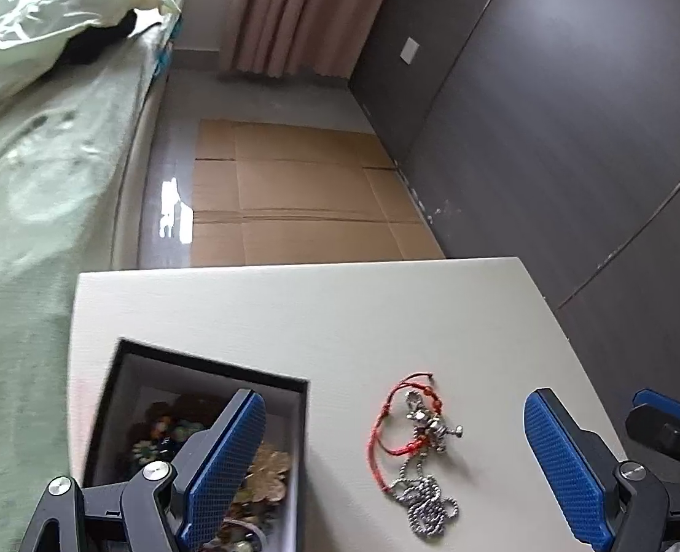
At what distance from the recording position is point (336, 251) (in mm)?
965

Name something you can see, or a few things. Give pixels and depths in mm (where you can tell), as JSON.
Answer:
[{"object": "red cord bracelet", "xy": [390, 425]}, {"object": "gold flower brooch", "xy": [267, 468], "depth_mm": 178}, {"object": "silver ball chain", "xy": [425, 505]}, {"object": "dark grey wall", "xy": [636, 109], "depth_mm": 493}, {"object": "white table", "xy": [328, 318], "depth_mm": 286}, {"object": "black open box", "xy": [279, 391], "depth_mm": 192}]

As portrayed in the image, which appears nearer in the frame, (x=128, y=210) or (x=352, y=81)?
(x=128, y=210)

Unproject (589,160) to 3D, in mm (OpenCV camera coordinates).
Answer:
(488, -240, 611)

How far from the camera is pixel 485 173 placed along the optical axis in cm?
89.5

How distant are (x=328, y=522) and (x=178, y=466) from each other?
0.516 feet

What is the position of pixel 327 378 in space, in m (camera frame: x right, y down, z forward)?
(-0.009, 0.070, 0.254)

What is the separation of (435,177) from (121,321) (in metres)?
1.02

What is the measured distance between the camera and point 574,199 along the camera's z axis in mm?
655

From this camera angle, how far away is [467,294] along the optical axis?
0.34 metres

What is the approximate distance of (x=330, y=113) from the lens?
4.696 ft

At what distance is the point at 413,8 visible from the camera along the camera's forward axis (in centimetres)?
112.7

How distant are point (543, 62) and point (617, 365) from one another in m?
0.69

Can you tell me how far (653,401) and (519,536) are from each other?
137 mm

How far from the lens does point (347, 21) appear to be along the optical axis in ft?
4.30

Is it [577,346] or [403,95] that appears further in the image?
[403,95]

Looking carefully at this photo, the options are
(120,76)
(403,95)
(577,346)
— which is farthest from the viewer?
(403,95)

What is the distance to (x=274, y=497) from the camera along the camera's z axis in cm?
17.3
